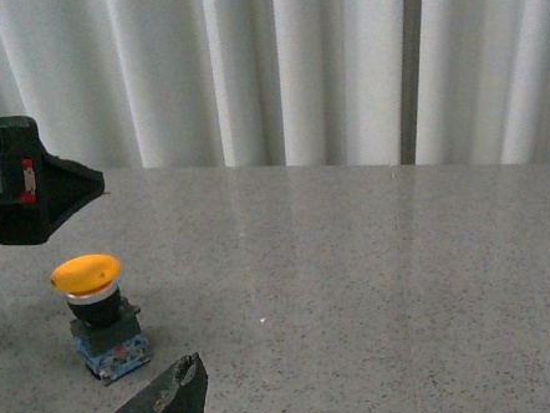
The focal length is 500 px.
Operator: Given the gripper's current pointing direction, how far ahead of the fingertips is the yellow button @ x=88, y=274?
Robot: 0.167m
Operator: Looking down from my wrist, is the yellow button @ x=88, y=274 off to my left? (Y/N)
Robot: Y
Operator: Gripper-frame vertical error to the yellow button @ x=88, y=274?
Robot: down 0.084m
